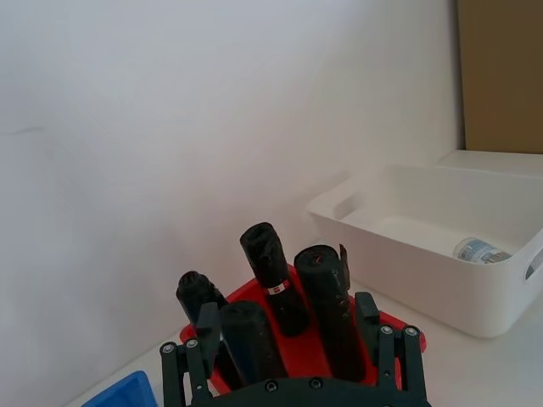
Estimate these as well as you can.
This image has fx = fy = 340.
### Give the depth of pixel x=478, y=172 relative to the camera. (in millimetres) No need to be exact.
474 mm.

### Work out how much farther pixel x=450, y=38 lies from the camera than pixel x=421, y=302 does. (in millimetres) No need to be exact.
387 mm.

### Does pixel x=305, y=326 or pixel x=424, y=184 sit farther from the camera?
Pixel x=424, y=184.

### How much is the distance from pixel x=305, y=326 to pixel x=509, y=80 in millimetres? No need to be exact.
689 mm.

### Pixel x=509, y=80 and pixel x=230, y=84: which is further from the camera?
Pixel x=509, y=80.

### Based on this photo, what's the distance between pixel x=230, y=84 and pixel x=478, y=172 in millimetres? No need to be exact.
386 mm.

